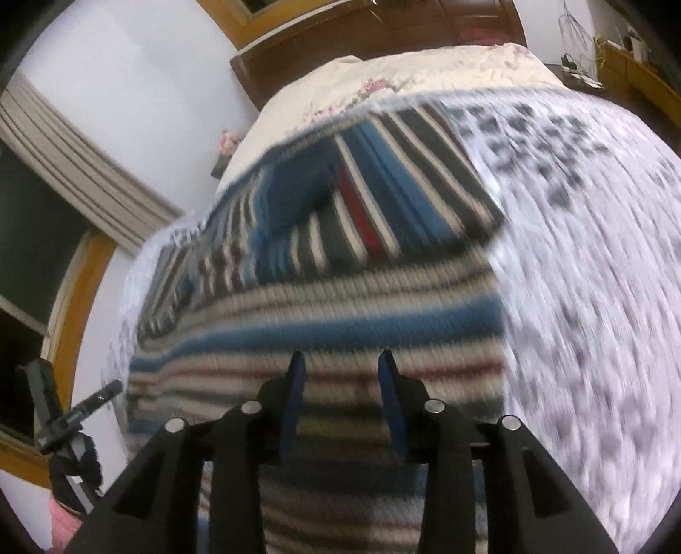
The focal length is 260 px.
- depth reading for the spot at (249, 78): 118.2 centimetres
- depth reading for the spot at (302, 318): 18.6 centimetres
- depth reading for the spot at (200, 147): 151.6 centimetres
